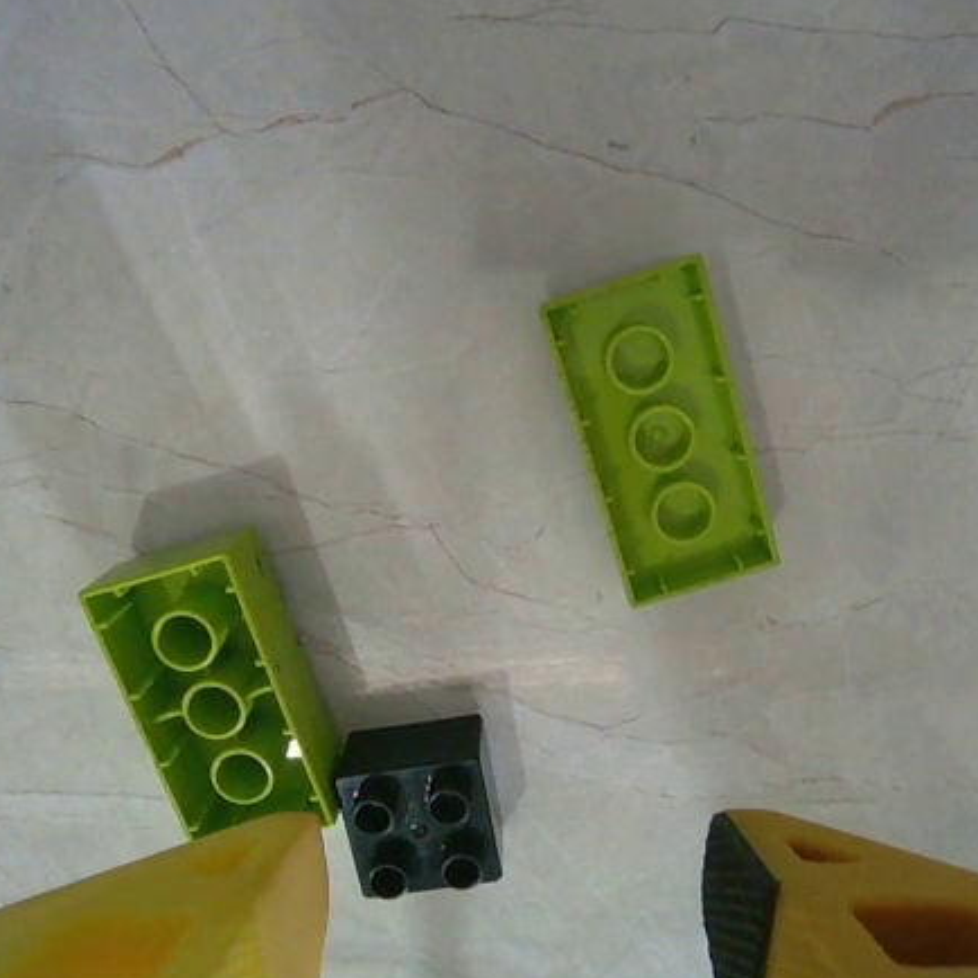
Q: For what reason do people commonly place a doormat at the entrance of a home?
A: People commonly use a doormat so that visitors may wipe dirt and moisture from their shoes before entering.
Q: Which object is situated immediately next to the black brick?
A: A lime green brick is situated immediately to the left of the black brick.
Q: How wide does the hand have to open to take the four-holed black brick near <420, 805>, in centimetres? Spell it out.
A: Three centimetres
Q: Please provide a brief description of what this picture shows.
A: The picture shows two lime green toy bricks with their hollow undersides visible and one black toy brick on a pale, veined surface, with yellow gripper fingers at the bottom edge.
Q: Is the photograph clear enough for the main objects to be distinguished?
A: Yes, the image is slightly soft, but the main objects can be clearly distinguished.
